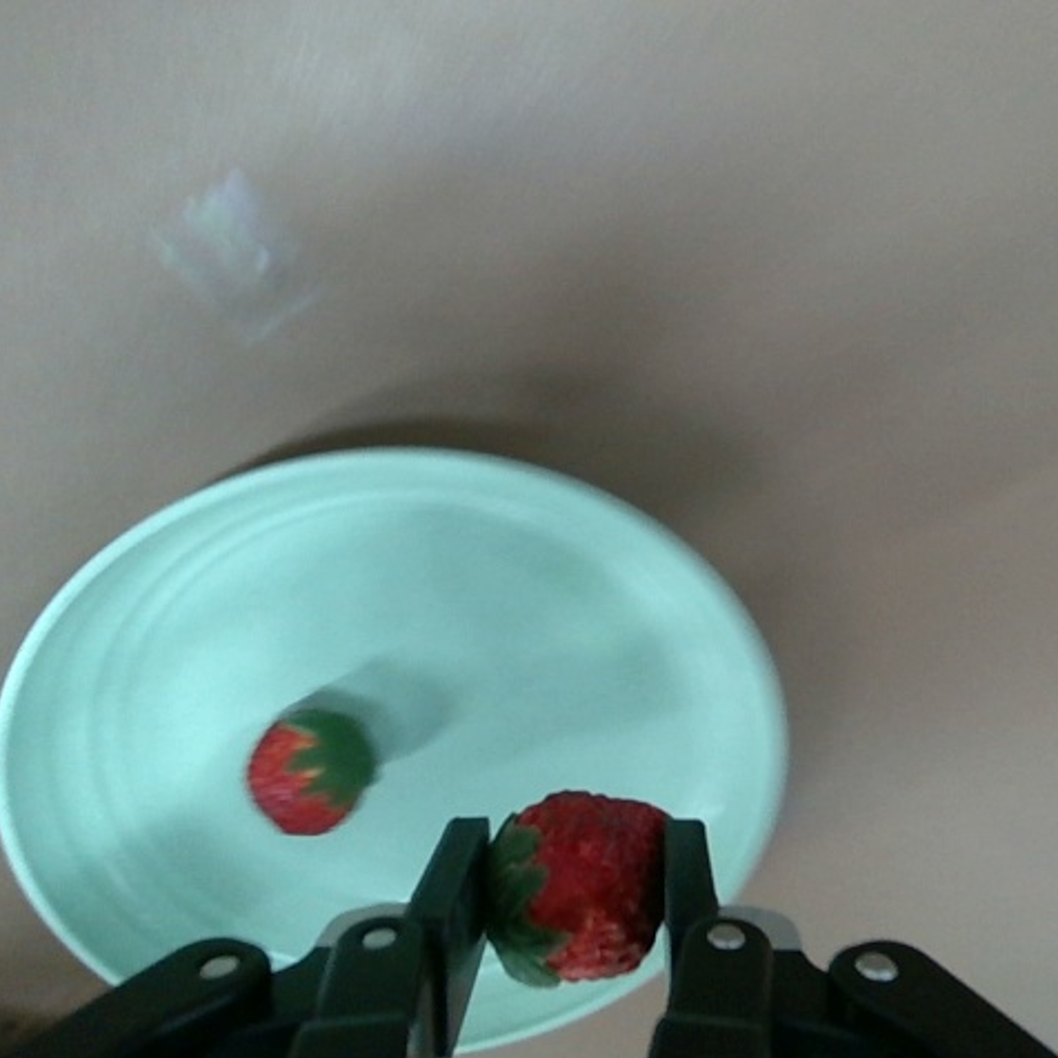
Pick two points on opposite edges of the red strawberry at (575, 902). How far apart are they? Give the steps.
True size ≈ 3.2 cm
Edge pixels: (574, 984), (578, 793)
Apparent size = √((578 - 574)² + (984 - 793)²) = 191 px
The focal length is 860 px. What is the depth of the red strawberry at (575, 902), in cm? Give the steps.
Distance = focal length · true size / apparent size = 860 · 3.2 / 191 = 14.4 cm
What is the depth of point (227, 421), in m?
0.209
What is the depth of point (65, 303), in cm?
19.3
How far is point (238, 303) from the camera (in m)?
0.198
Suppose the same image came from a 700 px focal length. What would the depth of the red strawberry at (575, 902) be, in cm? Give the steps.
Distance = focal length · true size / apparent size = 700 · 3.2 / 191 = 11.7 cm
